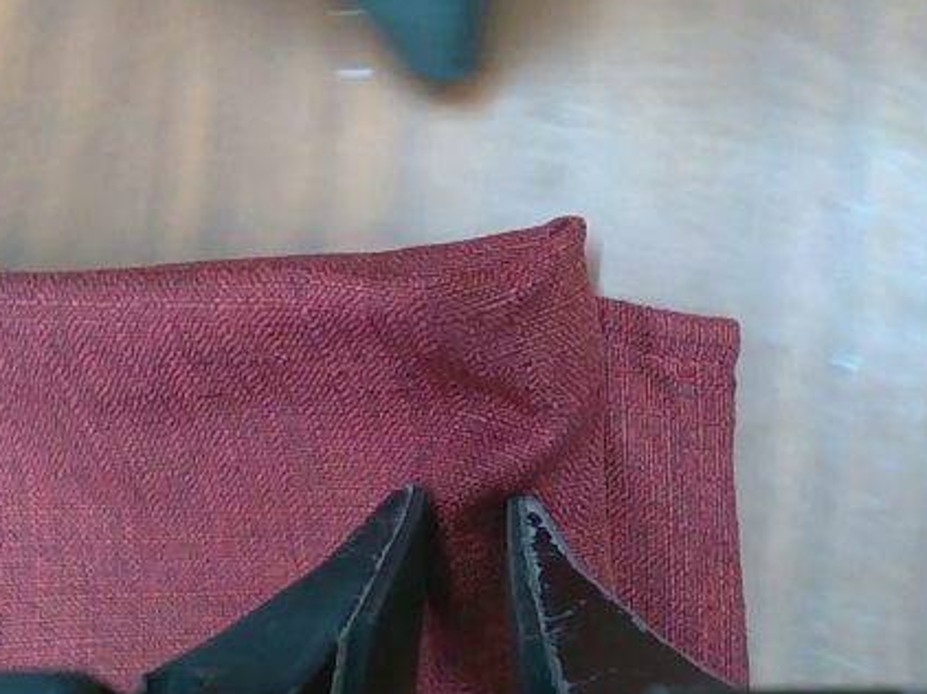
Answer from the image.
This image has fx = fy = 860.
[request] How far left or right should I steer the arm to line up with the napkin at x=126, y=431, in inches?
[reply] left: 2.6 in
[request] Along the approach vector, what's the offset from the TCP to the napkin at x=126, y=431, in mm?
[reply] 20 mm
